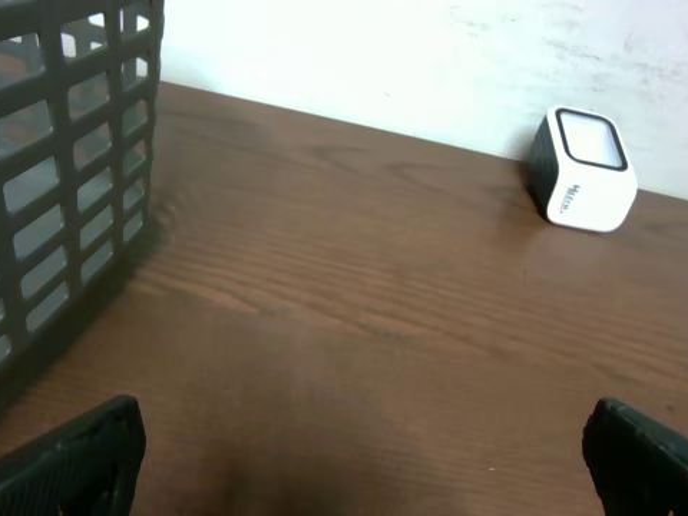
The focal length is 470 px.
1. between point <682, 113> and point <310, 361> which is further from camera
Point <682, 113>.
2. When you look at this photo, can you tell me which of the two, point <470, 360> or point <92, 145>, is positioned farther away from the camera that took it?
Point <470, 360>.
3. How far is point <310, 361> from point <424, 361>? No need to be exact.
Roughly 3 in.
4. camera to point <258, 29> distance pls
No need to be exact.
Roughly 21 in.
